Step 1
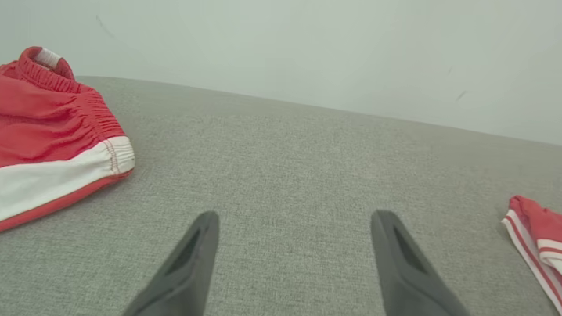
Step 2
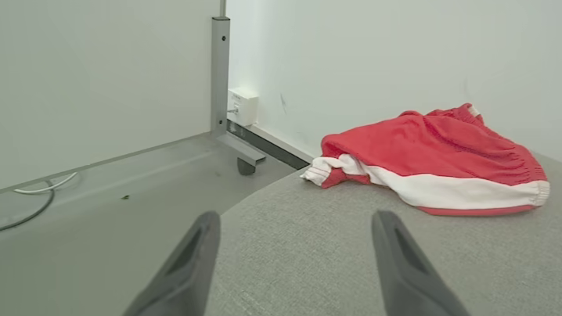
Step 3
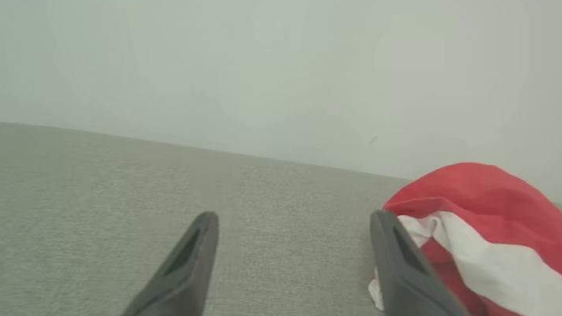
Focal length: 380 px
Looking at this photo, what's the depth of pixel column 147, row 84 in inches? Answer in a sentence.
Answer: In camera coordinates, pixel column 147, row 84 has a depth of 23.3 inches.
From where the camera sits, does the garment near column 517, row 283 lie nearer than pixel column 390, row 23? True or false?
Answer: true
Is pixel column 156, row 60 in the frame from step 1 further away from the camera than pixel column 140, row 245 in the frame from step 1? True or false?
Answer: true
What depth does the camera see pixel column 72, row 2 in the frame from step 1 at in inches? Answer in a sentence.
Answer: From the lens, pixel column 72, row 2 in the frame from step 1 is about 23.4 inches away.
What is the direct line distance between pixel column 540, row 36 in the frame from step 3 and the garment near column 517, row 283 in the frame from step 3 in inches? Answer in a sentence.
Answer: The Euclidean distance from pixel column 540, row 36 in the frame from step 3 to the garment near column 517, row 283 in the frame from step 3 measures 23.8 inches.
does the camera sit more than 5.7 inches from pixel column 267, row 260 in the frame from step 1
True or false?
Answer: true
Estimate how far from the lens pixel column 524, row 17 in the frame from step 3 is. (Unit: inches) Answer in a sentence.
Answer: Seen from the camera, pixel column 524, row 17 in the frame from step 3 lies at a depth of 24.3 inches.
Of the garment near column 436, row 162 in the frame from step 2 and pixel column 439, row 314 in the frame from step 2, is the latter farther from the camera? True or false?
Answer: false
